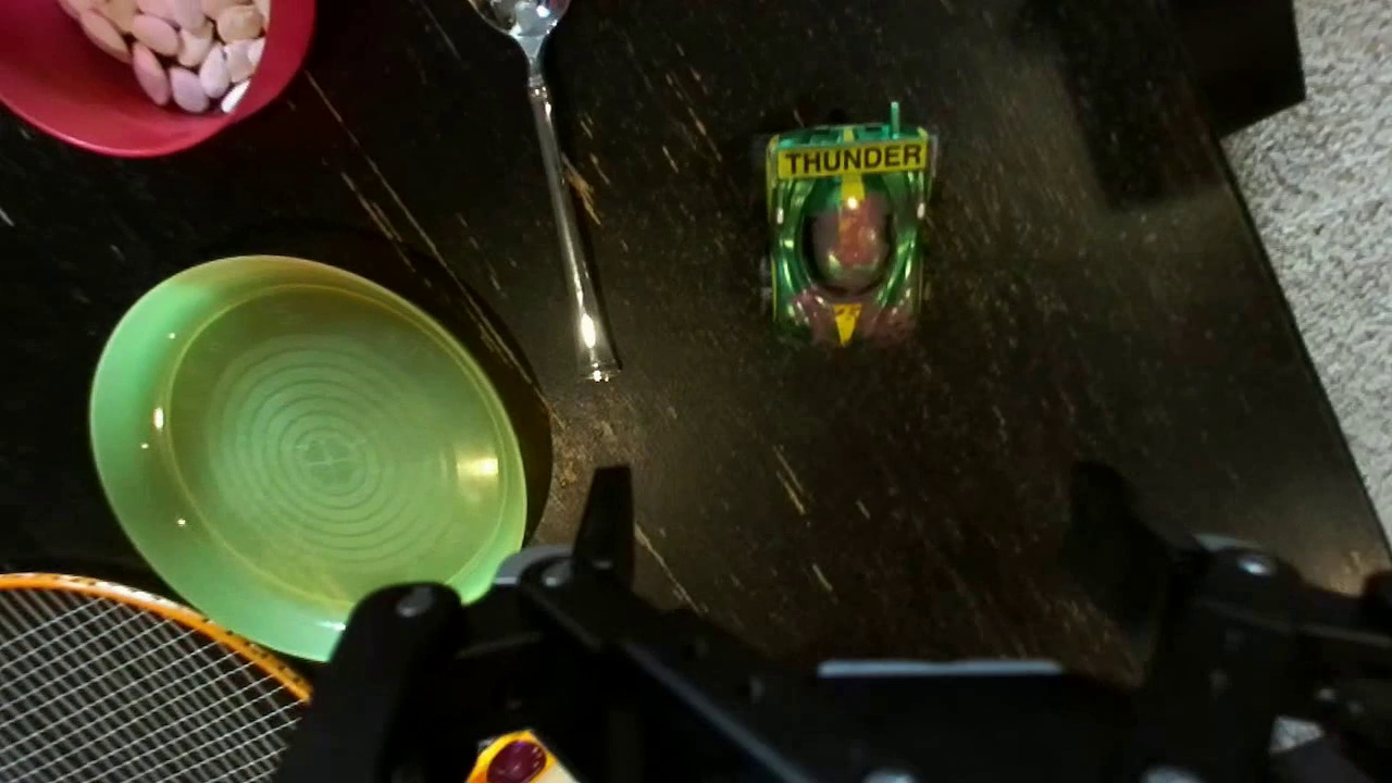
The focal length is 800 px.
The range from the camera to the toy car near (848,172) is 253mm.
Of the two, the green plate near (307,452) and the pink bowl near (70,88), the one nearest the camera is the pink bowl.
The object referred to as the toy car near (848,172) is roughly 73mm long.
For the toy car near (848,172), the width is 49mm.
